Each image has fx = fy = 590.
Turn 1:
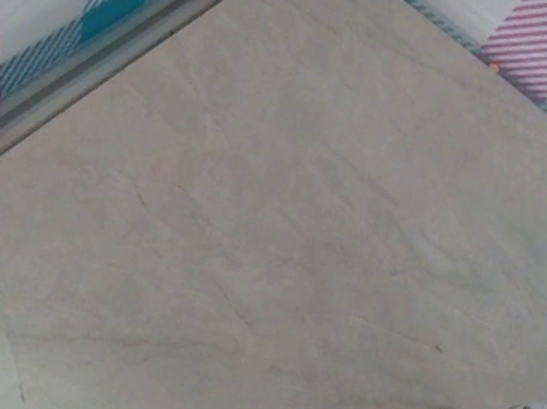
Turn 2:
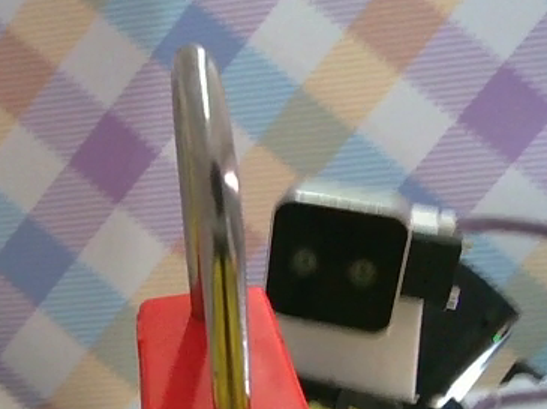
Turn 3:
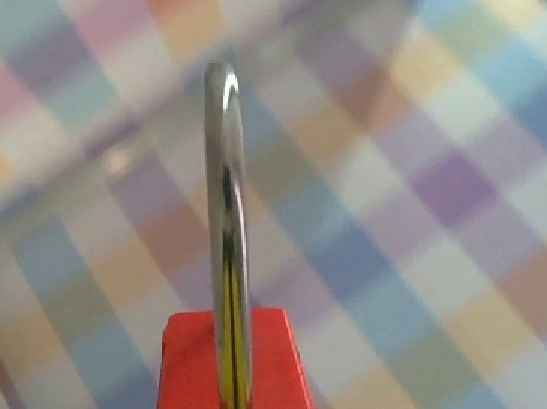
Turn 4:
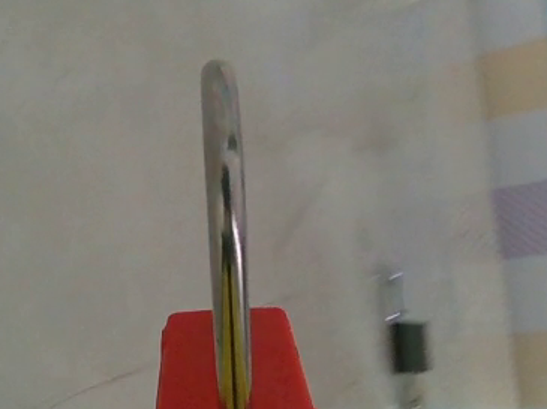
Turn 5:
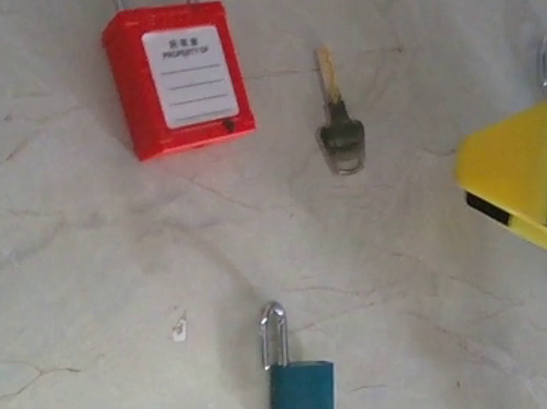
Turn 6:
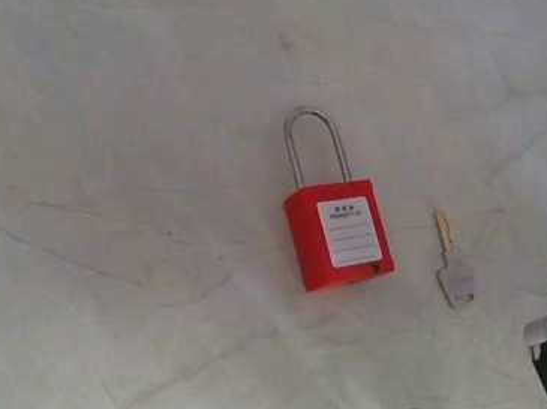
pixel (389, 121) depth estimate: 32.5 cm
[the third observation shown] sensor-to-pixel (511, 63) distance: 88.3 cm
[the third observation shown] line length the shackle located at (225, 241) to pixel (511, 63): 91.5 cm
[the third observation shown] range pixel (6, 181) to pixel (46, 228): 9.9 cm
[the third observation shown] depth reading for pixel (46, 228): 87.3 cm
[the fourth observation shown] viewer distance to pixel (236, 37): 23.2 cm
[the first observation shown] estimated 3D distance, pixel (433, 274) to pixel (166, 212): 20.8 cm
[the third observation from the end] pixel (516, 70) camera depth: 75.9 cm
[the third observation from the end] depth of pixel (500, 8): 78.2 cm
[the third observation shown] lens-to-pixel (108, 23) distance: 70.6 cm
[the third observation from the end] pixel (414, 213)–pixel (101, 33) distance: 27.5 cm
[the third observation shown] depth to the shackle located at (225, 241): 6.0 cm
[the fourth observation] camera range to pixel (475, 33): 79.1 cm
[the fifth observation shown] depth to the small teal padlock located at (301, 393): 21.5 cm
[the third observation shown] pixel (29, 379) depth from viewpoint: 79.2 cm
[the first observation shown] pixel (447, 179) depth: 51.5 cm
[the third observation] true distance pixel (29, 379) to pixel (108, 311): 14.8 cm
